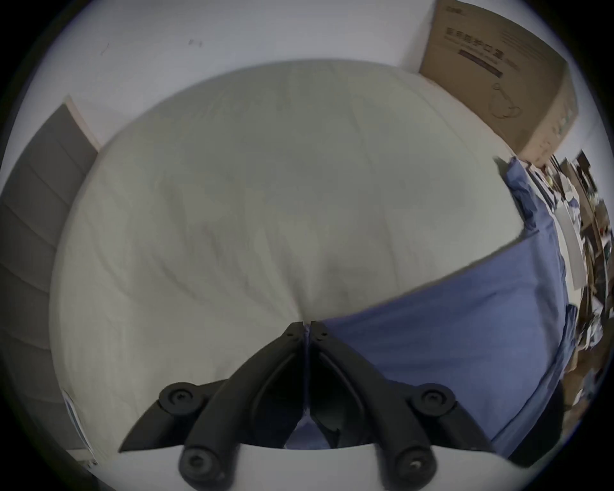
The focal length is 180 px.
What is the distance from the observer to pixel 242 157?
18.1 cm

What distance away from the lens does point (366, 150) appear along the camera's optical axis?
7.13 inches

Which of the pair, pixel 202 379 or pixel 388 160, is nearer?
pixel 202 379

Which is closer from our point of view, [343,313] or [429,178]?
[343,313]

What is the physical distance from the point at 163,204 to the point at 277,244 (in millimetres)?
150

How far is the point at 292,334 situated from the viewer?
0.301 ft

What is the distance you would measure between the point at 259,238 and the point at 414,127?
0.284m

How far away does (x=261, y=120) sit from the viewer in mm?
213

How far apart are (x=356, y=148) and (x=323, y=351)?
0.199m

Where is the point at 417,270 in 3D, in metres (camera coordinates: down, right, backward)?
(0.019, 0.088, -0.127)

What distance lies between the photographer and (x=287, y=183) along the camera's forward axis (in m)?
0.162

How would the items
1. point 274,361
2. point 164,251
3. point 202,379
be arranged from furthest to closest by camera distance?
1. point 164,251
2. point 202,379
3. point 274,361

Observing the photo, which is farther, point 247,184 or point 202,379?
point 247,184

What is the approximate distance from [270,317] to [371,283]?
0.076 metres

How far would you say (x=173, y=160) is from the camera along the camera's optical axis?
0.192 m

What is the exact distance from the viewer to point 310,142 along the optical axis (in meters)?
0.187

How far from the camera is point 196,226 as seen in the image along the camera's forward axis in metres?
0.147

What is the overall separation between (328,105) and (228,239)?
25.6cm

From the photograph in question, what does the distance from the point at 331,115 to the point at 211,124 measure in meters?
0.189

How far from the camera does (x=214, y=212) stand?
5.98 inches

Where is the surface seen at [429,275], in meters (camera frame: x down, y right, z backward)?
(0.024, 0.099, -0.125)

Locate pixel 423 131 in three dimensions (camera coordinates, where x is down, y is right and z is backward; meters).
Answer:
(-0.180, 0.182, -0.209)

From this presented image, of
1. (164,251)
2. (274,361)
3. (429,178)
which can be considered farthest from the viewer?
(429,178)
